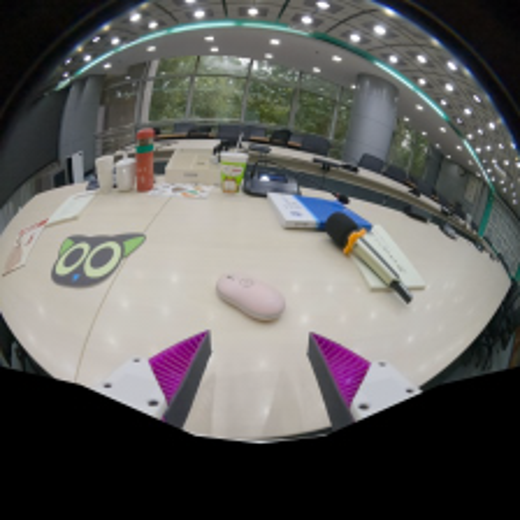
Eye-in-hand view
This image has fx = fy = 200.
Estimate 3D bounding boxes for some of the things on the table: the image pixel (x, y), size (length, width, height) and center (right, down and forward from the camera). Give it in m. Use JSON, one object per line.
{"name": "pink computer mouse", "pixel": [244, 293], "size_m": [0.098, 0.045, 0.029], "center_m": [-0.015, 0.055, 0.283]}

